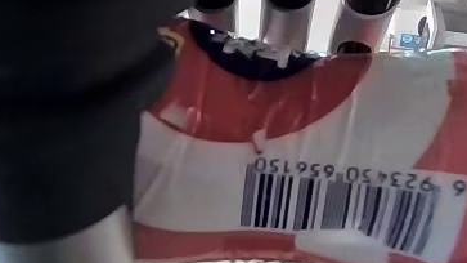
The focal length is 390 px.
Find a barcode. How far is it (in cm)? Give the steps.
Pixel: (331, 196)
Endpoints: (243, 197), (431, 222)
Size in pixels = √((431 - 243)² + (222 - 197)²) = 190 px
Actual size ≈ 4.2 cm
Depth = focal length · actual size / size in pixels = 390 · 4.2 / 190 = 8.6 cm
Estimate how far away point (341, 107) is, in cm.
8.9
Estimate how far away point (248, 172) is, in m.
0.092
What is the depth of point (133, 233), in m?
0.085
